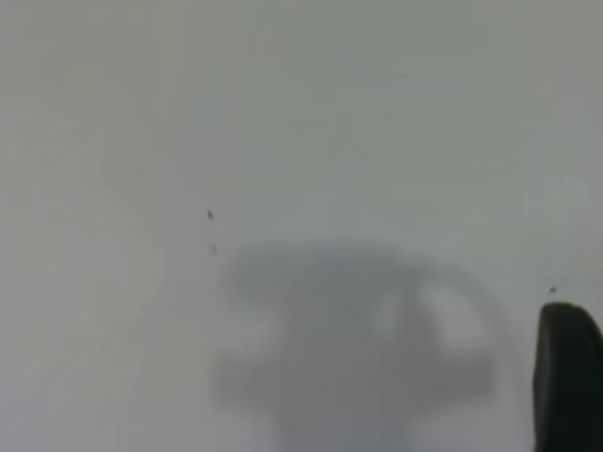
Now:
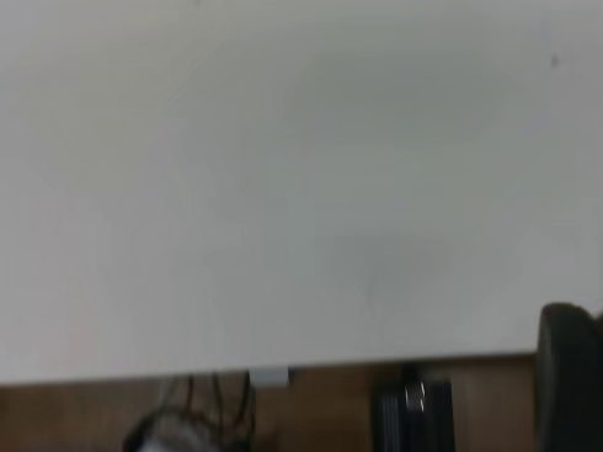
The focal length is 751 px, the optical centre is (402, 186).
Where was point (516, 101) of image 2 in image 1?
[530, 355]
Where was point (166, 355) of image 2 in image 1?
out of view
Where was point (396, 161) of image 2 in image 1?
[415, 429]
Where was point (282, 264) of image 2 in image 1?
out of view
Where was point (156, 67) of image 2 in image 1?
[168, 345]
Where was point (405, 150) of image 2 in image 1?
[423, 416]
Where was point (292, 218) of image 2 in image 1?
out of view
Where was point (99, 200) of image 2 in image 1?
out of view
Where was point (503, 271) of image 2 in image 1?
out of view
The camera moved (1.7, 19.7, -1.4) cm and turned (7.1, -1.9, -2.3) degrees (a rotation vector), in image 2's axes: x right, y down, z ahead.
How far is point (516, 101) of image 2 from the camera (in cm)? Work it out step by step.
Match in image 1: (530, 355)
Lens distortion: small
Corrected for the turn = (530, 355) rotated by (-7.1, 1.9, 2.3) degrees = (552, 463)
Shift in y = 463 - 101 = 362 px
Pixels from centre = 463 - 186 = 277 px
Depth = (focal length × move down - pixels from centre × move ahead) / shift = (751 × 19.7 - 277 × (-1.4)) / 362 = (14794.7 - (-387.8)) / 362 = 15182.5 / 362 = 41.9 cm
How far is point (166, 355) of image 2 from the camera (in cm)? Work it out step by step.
Match in image 1: out of view, so can't triangulate
Depth by eye ≈ 37.9 cm
